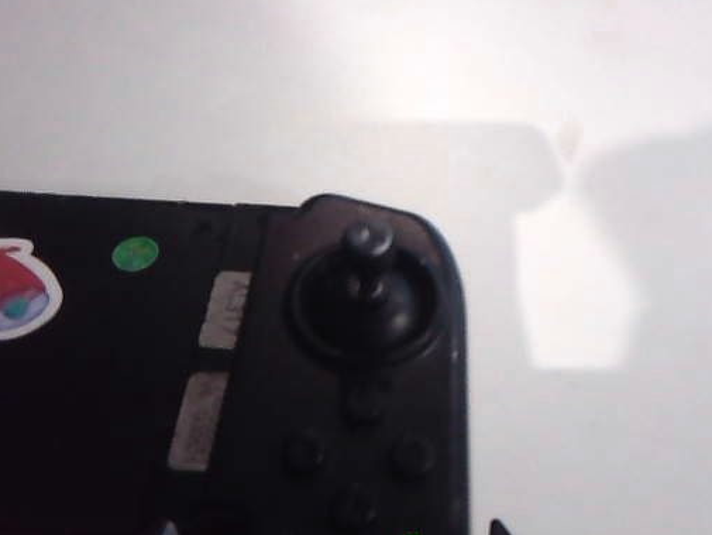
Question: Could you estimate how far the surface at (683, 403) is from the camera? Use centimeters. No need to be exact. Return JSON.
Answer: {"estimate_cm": 15}

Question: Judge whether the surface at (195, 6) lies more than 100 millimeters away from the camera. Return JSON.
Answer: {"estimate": true}

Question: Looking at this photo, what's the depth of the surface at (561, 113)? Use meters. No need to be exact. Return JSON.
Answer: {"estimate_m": 0.20}

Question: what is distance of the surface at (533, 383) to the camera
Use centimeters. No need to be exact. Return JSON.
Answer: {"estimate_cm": 15}

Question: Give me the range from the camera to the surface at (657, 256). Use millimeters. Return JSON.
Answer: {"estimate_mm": 174}

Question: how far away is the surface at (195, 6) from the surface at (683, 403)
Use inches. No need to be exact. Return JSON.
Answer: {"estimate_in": 8}

